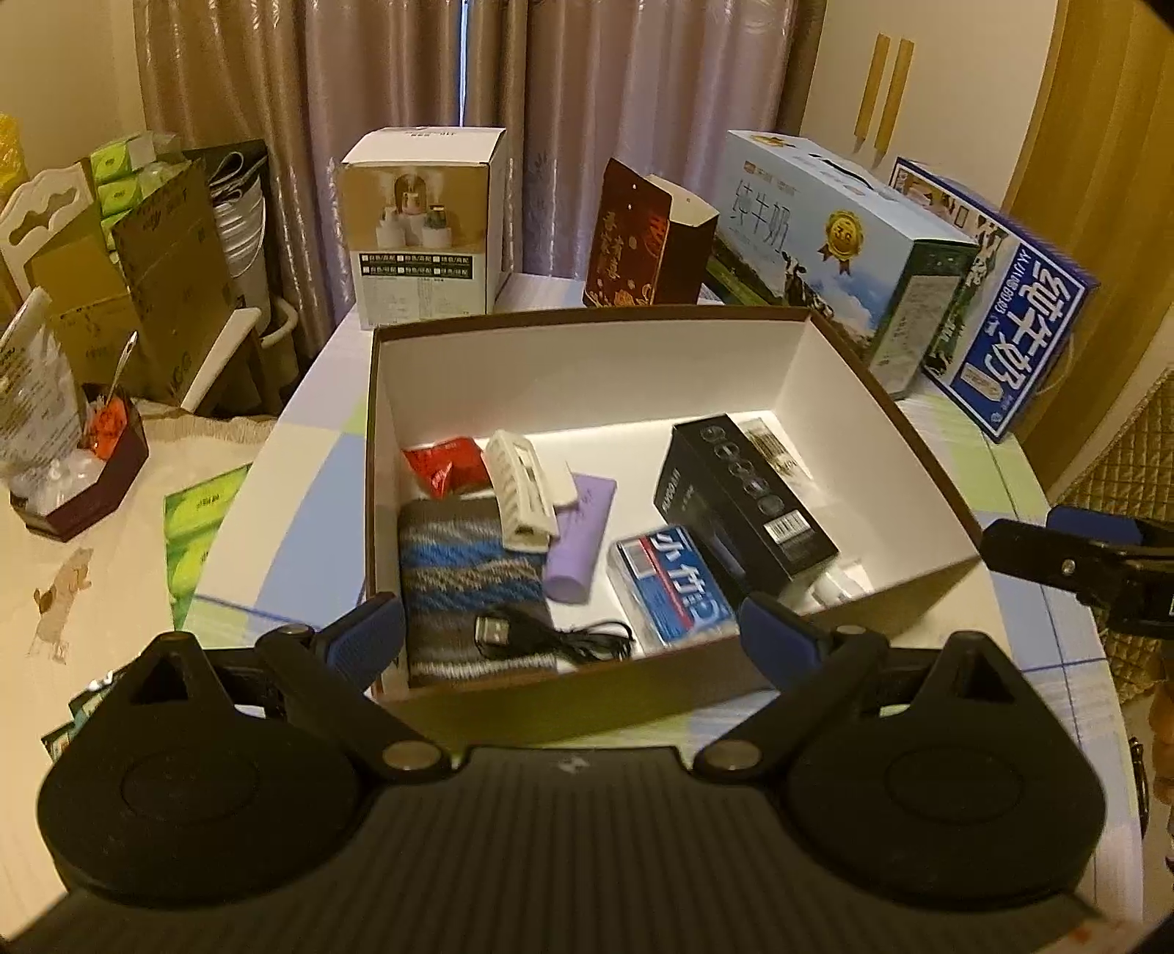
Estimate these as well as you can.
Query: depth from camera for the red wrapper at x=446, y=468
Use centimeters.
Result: 37.5 cm
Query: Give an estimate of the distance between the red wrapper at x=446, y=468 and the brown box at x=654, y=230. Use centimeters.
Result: 27.1 cm
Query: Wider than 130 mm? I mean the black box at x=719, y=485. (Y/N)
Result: N
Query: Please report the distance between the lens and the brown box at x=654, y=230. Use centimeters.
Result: 44.4 cm
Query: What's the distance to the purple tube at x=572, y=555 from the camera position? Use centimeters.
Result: 34.6 cm
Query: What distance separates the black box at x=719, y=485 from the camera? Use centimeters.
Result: 32.5 cm
